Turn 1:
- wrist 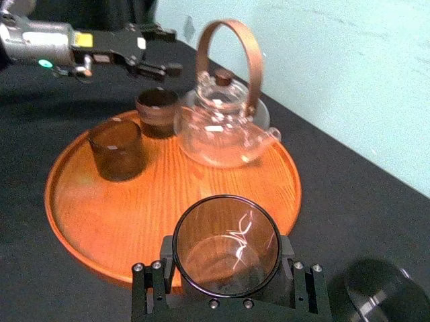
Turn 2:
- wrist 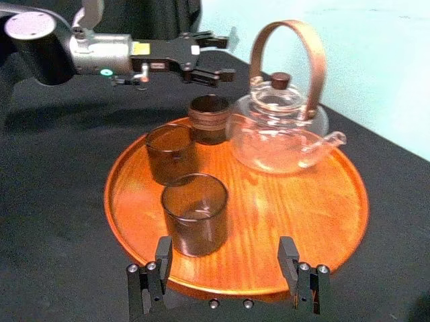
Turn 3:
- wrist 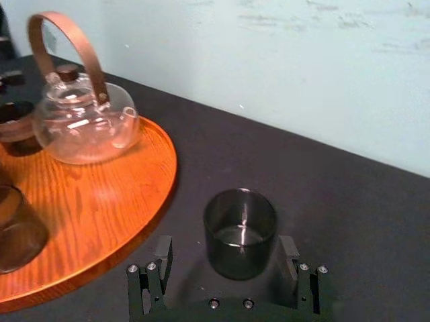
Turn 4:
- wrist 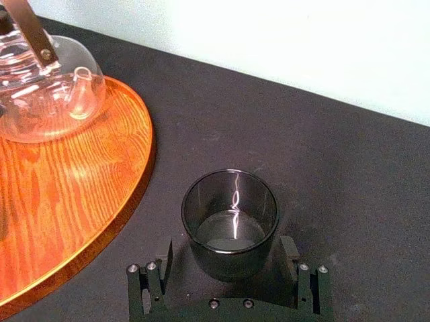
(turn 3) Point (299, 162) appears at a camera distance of 37.7 centimetres.
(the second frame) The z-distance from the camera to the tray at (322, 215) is 31.2 centimetres.
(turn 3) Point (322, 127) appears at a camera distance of 40.6 centimetres.
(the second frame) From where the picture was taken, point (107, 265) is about 26.8 centimetres away.
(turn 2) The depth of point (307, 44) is 28.0 centimetres.
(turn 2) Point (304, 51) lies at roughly 56.6 centimetres from the camera.
